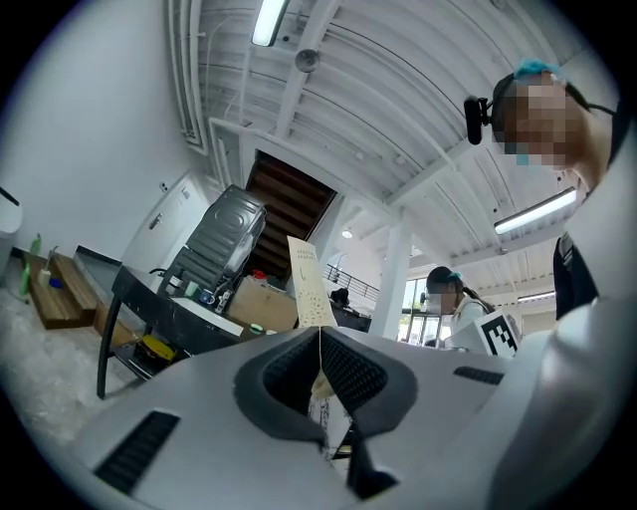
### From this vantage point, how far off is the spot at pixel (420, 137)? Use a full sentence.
The camera is separated from the spot at pixel (420, 137) by 1.13 m.

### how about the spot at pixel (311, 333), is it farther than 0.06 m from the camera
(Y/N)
Y

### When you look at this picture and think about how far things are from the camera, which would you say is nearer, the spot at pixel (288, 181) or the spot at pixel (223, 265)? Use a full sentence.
The nearer to the camera, of the spot at pixel (288, 181) and the spot at pixel (223, 265), is the spot at pixel (223, 265).

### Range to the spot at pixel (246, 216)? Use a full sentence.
In camera coordinates, the spot at pixel (246, 216) has a depth of 1.44 m.

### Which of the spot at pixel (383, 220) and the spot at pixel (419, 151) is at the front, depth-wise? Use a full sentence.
Out of the spot at pixel (383, 220) and the spot at pixel (419, 151), closest to the camera is the spot at pixel (419, 151).

